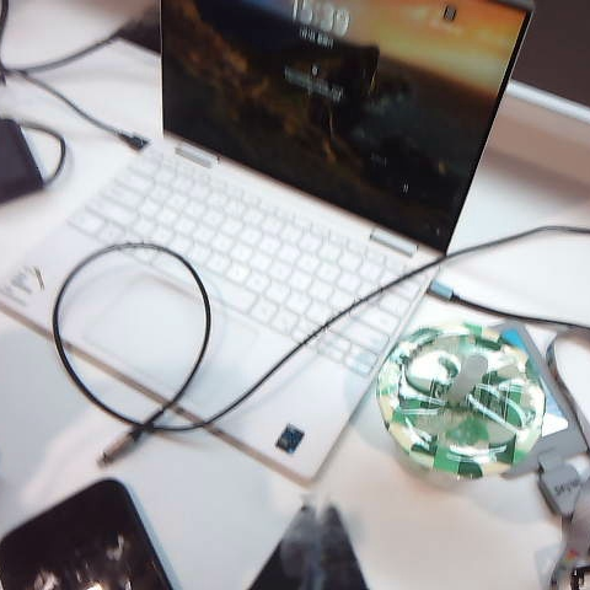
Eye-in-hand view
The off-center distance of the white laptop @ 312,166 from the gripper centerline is 46 millimeters left.
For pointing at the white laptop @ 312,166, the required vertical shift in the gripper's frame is down.
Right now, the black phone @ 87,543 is 313 millimeters from the gripper tips.
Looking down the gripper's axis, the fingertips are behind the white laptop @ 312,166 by 404 millimeters.
